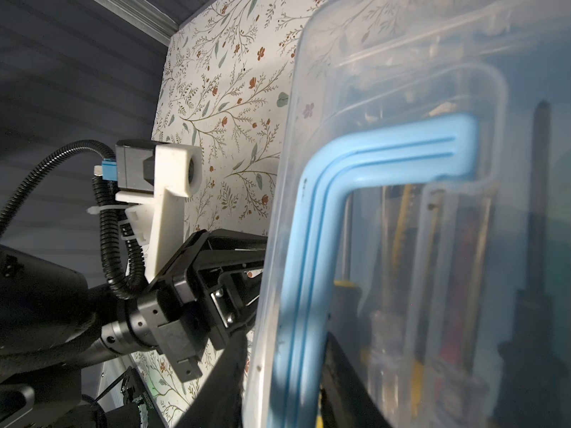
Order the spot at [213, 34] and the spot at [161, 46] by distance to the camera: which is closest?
The spot at [213, 34].

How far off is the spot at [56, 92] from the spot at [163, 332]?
636mm.

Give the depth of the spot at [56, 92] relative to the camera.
508mm.

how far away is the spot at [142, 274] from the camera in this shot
167mm.

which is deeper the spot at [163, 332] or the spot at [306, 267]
The spot at [163, 332].

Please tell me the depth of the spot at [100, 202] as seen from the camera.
162mm.

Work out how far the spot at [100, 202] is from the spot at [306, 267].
159mm.

